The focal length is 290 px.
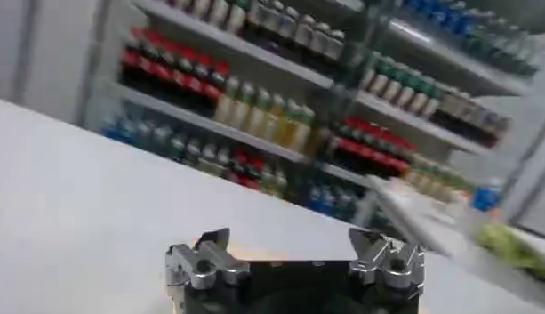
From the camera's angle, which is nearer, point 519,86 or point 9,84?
point 519,86

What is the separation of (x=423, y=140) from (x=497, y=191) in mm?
873

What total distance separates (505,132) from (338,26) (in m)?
1.02

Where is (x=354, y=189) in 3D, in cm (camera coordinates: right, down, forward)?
(43.4, 17.5, 155.2)

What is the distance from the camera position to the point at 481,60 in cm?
144.7

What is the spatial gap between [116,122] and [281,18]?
2.752 ft

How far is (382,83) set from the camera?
4.474 feet

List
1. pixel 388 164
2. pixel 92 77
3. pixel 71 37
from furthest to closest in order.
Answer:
1. pixel 71 37
2. pixel 388 164
3. pixel 92 77

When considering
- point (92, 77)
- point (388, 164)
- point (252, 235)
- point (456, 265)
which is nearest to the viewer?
point (252, 235)

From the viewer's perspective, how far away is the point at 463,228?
3.170ft

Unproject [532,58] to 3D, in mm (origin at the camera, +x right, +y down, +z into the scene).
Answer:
(1251, -473, 1403)

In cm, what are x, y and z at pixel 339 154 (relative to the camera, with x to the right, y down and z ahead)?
(32.4, -1.3, 142.6)

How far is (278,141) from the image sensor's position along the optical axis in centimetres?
135.6

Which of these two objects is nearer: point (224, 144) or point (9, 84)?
point (224, 144)

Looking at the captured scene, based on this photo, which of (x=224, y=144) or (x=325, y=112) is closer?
(x=325, y=112)

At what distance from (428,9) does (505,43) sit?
40.6cm

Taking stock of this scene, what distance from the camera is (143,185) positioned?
17.43 inches

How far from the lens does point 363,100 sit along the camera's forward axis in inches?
53.77

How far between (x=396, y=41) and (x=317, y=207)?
91.1 centimetres

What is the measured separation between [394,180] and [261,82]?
852 millimetres

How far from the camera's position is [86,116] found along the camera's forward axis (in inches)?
46.52

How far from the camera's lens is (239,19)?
1.22 meters

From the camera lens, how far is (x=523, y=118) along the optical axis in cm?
188.1
